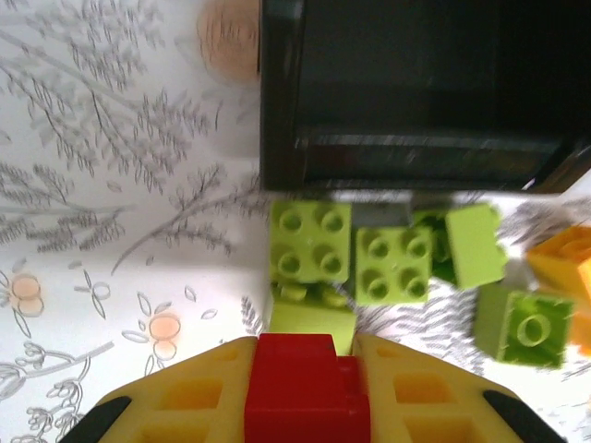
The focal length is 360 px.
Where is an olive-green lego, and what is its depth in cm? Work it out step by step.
Pixel: (522, 327)
Edges: (514, 363), (528, 292)
Size in the image = √((528 - 514)² + (363 - 292)²) = 72 px
Physical size ≈ 3.2 cm
Depth = focal length × physical size / size in the image = 360 × 3.2 / 72 = 16.0 cm
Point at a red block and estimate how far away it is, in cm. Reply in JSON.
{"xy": [307, 397], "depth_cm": 6.2}
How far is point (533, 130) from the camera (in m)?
0.14
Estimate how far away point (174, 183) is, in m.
0.15
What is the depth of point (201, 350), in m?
0.16
